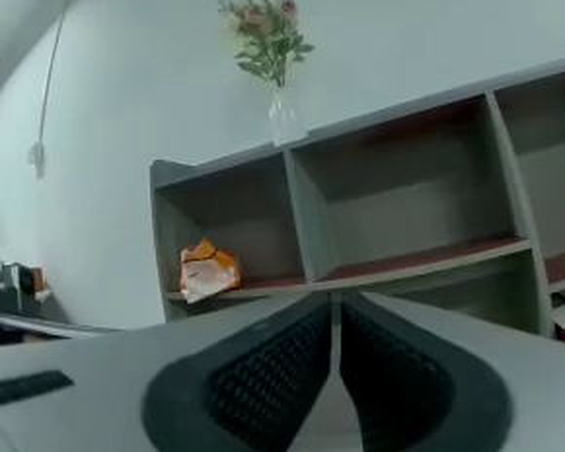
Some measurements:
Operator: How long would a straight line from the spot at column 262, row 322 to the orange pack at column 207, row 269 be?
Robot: 44 centimetres
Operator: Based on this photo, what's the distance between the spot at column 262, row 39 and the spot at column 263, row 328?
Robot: 50 centimetres
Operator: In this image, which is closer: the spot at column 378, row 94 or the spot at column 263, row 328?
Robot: The spot at column 263, row 328
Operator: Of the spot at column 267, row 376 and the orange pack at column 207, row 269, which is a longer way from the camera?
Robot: The orange pack at column 207, row 269
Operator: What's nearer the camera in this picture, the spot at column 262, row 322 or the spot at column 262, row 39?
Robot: The spot at column 262, row 322
